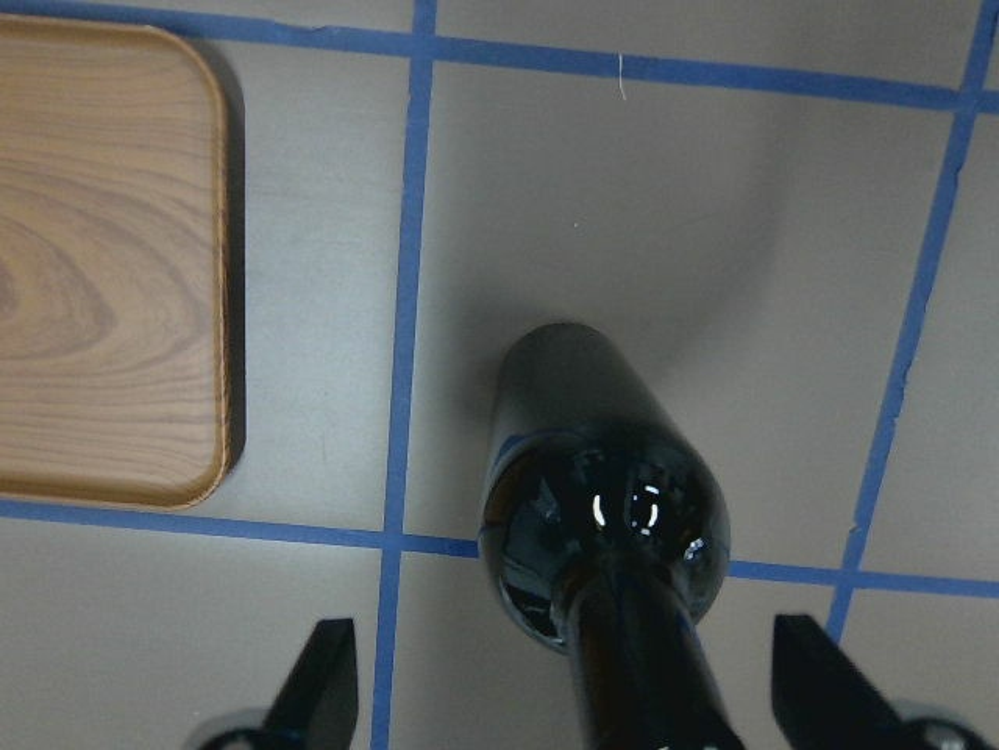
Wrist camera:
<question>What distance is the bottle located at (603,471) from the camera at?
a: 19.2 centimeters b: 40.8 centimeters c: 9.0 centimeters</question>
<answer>a</answer>
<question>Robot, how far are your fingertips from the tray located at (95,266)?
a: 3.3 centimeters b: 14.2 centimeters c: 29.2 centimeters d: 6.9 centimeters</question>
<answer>c</answer>
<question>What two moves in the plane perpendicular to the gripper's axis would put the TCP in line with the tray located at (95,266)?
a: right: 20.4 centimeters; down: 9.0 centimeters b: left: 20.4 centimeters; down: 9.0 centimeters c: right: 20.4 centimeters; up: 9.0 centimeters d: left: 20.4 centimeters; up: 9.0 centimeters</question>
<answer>d</answer>
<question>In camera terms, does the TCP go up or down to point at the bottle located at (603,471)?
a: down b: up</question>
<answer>b</answer>
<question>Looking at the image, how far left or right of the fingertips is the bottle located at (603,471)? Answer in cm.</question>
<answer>Right: 1.4 centimeters</answer>
